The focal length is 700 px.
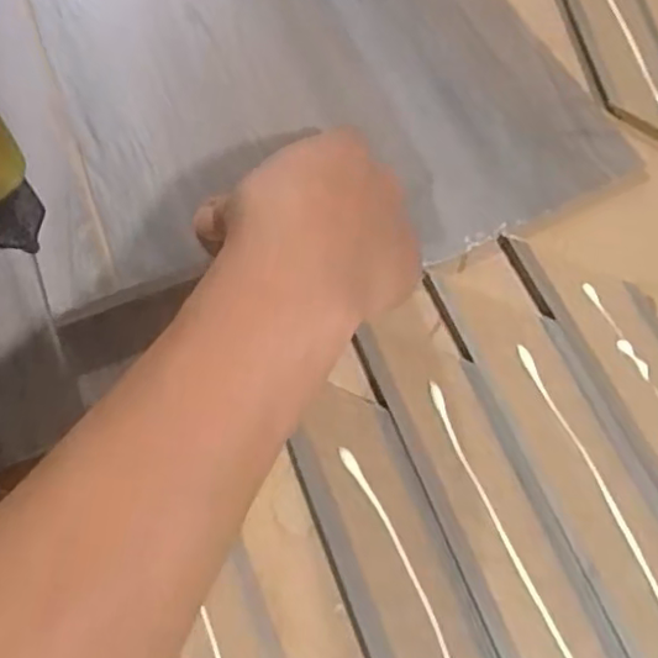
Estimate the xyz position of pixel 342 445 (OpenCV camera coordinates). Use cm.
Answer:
(0.5, 4.8, 32.2)

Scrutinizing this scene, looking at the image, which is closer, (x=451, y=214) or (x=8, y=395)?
(x=8, y=395)

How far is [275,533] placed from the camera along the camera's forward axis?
1.038ft

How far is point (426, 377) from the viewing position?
334 millimetres

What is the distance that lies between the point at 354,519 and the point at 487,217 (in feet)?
0.525

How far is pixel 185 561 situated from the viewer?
19.0 centimetres

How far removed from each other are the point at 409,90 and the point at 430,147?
0.038 meters

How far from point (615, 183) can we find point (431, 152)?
9.9cm

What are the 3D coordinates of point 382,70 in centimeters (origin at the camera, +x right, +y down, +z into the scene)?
(3.0, -14.5, 38.1)

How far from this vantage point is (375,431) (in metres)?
0.326

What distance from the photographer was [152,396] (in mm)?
201

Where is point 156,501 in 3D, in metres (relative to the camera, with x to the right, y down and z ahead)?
(-0.045, 0.043, 0.188)

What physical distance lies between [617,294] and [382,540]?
160mm

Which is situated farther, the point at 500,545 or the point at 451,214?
the point at 451,214

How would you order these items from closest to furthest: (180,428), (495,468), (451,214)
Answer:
(180,428) → (495,468) → (451,214)

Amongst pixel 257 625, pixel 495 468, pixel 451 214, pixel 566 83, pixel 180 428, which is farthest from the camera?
pixel 566 83

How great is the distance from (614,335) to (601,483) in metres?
0.066

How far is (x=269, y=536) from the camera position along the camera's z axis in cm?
31.6

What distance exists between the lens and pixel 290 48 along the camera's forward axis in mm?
374

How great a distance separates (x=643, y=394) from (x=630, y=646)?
3.93 inches

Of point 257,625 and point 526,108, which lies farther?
point 526,108

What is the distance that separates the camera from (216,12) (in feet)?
1.228

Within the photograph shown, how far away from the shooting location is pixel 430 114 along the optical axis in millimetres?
379
